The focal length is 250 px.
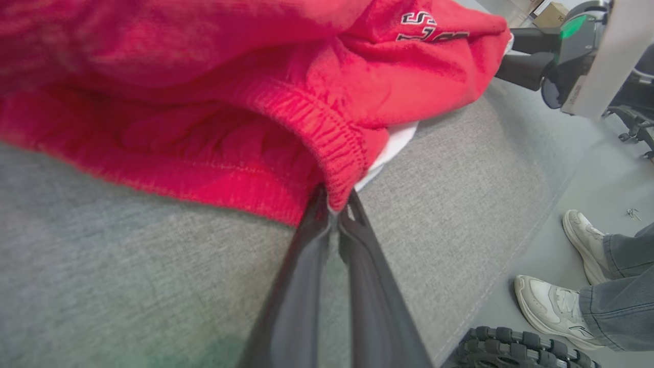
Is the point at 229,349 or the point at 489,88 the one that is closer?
the point at 229,349

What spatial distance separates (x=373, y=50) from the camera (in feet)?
0.451

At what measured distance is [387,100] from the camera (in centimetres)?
12.5

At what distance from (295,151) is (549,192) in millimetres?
234

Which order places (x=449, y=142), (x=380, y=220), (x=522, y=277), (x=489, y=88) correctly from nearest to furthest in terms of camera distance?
(x=380, y=220), (x=449, y=142), (x=489, y=88), (x=522, y=277)

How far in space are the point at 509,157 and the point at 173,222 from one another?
22.2 cm

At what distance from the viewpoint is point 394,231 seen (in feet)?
0.370

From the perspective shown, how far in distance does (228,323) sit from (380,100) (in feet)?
0.359

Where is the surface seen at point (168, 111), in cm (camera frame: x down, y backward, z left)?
(-2.2, -8.4, 5.4)

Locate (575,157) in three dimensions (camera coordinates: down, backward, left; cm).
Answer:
(-2.3, -28.1, -29.3)

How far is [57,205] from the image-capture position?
2.57 inches

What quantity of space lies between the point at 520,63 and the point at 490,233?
0.438ft

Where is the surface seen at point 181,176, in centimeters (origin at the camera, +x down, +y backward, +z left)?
(0.0, -8.3, 4.9)

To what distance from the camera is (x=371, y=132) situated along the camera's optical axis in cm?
11.6

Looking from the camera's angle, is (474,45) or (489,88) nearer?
(474,45)

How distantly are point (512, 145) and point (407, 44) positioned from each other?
13.0 centimetres

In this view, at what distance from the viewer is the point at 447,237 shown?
0.127 m

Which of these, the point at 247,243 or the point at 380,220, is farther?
the point at 380,220

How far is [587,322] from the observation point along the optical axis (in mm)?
509

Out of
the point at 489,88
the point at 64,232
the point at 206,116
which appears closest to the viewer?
the point at 64,232

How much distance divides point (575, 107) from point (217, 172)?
0.768 ft

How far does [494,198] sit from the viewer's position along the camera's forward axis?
16.1cm

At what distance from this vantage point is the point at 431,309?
0.106 m
